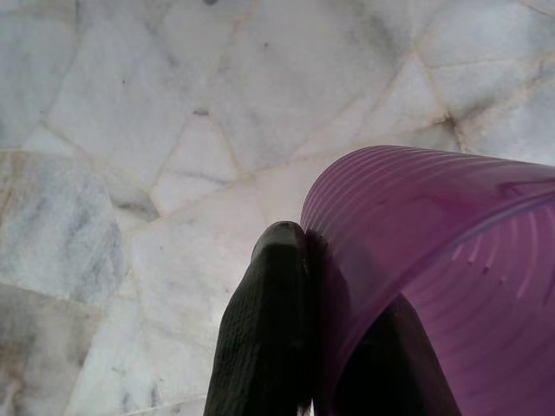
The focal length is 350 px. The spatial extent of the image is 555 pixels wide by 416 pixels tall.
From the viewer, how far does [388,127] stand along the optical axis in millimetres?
645

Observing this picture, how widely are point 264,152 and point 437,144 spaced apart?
1.057 feet

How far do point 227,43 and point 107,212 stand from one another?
0.46m

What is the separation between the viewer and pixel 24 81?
0.85 meters

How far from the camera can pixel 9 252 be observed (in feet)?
2.82

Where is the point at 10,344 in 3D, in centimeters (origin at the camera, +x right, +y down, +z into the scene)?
(-67.5, 34.5, 87.2)

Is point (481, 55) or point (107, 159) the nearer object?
point (481, 55)

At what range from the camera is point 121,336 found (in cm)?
79.2

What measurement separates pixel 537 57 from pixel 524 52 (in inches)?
0.87

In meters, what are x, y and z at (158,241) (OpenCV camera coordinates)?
(-0.265, 0.074, 0.758)

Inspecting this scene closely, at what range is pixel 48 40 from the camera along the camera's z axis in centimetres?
83.2

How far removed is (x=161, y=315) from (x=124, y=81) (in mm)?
530

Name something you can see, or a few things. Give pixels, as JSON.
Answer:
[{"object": "purple cup", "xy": [434, 277]}]

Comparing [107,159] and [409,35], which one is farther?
[107,159]

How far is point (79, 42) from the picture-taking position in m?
0.81

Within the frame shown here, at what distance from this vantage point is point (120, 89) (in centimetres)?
78.7

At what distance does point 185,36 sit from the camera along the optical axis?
29.33 inches
